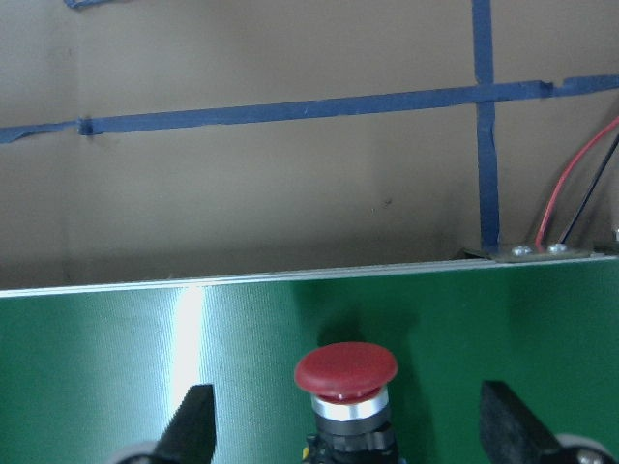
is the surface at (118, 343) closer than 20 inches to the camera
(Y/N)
Y
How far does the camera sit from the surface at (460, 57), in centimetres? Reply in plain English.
The z-distance from the camera to the surface at (460, 57) is 25.1 centimetres.
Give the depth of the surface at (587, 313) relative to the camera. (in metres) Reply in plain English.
Relative to the camera, the surface at (587, 313) sits at a depth of 0.181 metres.
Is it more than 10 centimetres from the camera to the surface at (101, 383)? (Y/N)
Y
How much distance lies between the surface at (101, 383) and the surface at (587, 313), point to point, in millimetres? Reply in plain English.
Between the surface at (101, 383) and the surface at (587, 313), the distance is 212 millimetres.
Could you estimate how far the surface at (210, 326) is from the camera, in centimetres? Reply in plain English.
The camera sees the surface at (210, 326) at a depth of 19.9 centimetres.
